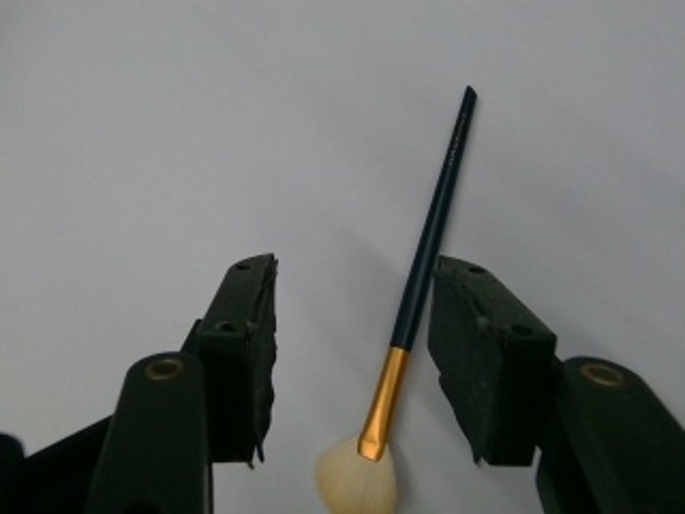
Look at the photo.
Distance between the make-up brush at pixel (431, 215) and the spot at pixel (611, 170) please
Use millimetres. 64 millimetres
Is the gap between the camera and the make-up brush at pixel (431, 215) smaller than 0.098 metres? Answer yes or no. no
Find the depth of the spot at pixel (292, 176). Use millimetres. 190 millimetres
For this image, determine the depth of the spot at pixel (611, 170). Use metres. 0.171 metres
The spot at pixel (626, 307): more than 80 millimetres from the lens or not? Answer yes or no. yes
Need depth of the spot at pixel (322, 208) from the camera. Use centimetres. 18.3 centimetres
